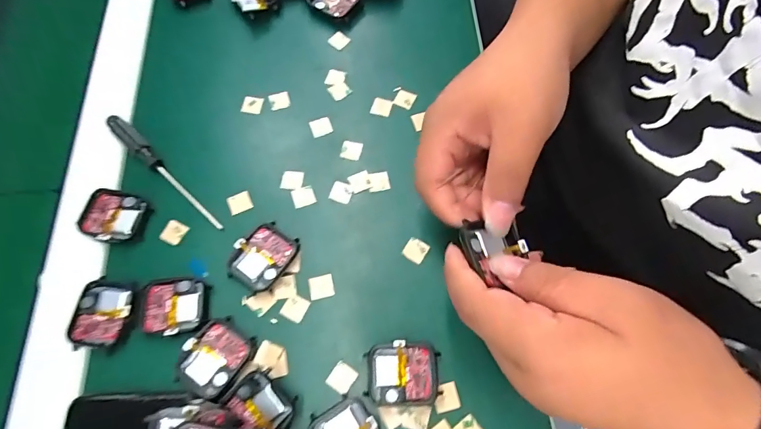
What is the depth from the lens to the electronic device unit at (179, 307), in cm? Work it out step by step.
Edge pixels: (141, 307), (209, 307)
Real size parallel to the image plane ≈ 4.6 cm
Size in pixels = 209 − 141 = 68 px
Focal length ≈ 420 px
Depth = focal length × real size / size in pixels = 420 × 4.6 / 68 = 28.4 cm
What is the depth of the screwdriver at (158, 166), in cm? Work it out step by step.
Edge pixels: (114, 115), (216, 229)
Real size parallel to the image plane ≈ 11.7 cm
Size in pixels = √((216 − 114)² + (229 − 115)²) = 153 px
Depth = focal length × real size / size in pixels = 420 × 11.7 / 153 = 32.1 cm
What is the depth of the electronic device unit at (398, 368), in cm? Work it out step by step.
Edge pixels: (368, 372), (438, 372)
Real size parallel to the image plane ≈ 4.4 cm
Size in pixels = 438 − 368 = 70 px
Depth = focal length × real size / size in pixels = 420 × 4.4 / 70 = 26.4 cm
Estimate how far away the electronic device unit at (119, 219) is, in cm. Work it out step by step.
Edge pixels: (88, 200), (142, 228)
Real size parallel to the image plane ≈ 4.5 cm
Size in pixels = √((142 − 88)² + (228 − 200)²) = 61 px
Depth = focal length × real size / size in pixels = 420 × 4.5 / 61 = 31.0 cm
